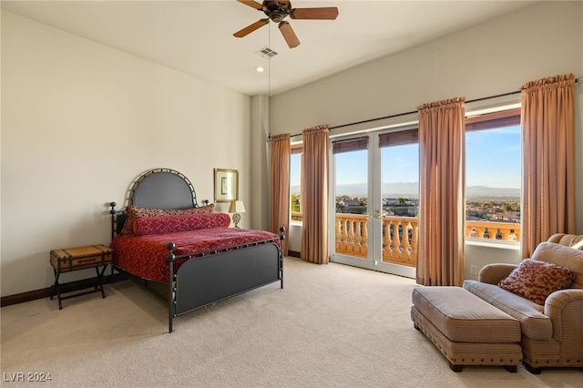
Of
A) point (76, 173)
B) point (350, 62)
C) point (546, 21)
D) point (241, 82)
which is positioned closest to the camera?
point (546, 21)

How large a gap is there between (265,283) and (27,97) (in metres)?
3.81

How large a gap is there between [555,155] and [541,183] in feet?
1.06

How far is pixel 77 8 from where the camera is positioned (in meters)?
3.11

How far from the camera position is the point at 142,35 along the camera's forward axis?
3.63 metres

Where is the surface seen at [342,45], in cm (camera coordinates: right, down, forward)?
(77, -222, 391)

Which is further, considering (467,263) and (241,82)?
(241,82)

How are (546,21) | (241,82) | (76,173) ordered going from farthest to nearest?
(241,82)
(76,173)
(546,21)

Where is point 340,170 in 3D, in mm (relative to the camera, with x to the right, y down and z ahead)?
(936, -446, 5016)

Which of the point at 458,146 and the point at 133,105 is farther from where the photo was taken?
the point at 133,105

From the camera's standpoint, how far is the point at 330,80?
4973mm

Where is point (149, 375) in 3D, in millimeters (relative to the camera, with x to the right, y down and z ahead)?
(-1037, 1331, 1912)

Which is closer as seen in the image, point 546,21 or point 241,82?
point 546,21

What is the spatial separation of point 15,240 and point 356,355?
4.10 meters

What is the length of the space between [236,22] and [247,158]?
2.99m

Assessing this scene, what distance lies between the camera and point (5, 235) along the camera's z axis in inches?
123

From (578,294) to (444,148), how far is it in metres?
2.14

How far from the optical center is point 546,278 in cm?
219

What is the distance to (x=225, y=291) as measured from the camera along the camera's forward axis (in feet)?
9.76

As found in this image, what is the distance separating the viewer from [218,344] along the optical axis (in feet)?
7.61

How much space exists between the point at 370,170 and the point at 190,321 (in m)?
3.48

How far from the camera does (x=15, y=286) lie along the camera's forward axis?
318 cm

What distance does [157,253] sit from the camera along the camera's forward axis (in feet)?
9.12
